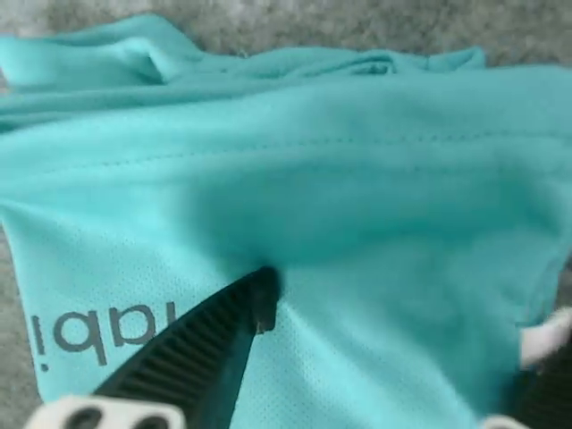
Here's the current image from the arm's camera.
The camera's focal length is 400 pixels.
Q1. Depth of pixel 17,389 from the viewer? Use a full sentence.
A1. The camera sees pixel 17,389 at a depth of 5.7 in.

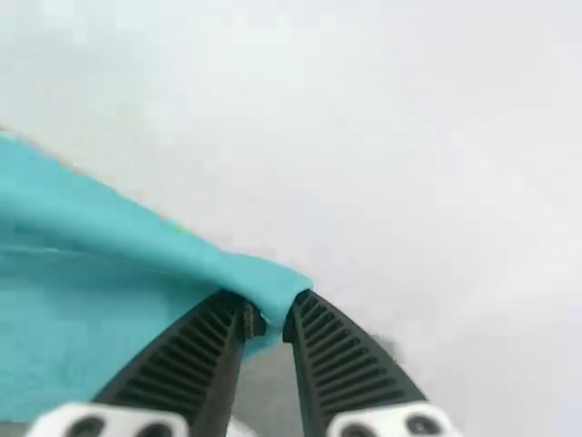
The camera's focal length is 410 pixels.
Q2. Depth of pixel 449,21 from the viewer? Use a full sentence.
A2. The camera sees pixel 449,21 at a depth of 19.2 in.

